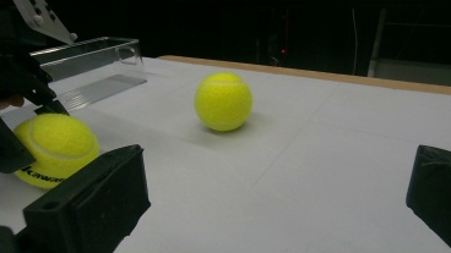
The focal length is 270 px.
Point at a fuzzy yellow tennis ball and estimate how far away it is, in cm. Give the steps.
Location: (223, 102)
Edge pixels: (223, 72), (223, 130)
Apparent size = 130 − 72 = 58 px
True size ≈ 6.2 cm
Depth = focal length × true size / apparent size = 270 × 6.2 / 58 = 28.9 cm
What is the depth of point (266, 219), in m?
0.201
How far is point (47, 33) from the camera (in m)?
0.231
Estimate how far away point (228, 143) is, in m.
0.295
